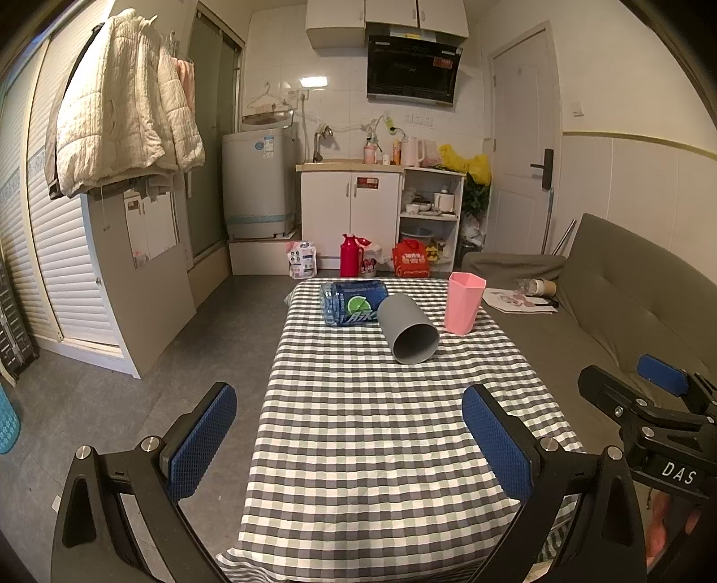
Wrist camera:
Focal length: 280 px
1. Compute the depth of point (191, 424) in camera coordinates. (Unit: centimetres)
7.6 cm
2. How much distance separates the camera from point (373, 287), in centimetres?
46.5 cm
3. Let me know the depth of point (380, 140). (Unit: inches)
77.7 in
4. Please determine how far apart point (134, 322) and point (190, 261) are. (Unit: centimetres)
63.0 cm
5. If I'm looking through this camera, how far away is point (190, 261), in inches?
57.4 in
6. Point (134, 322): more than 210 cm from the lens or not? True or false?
false
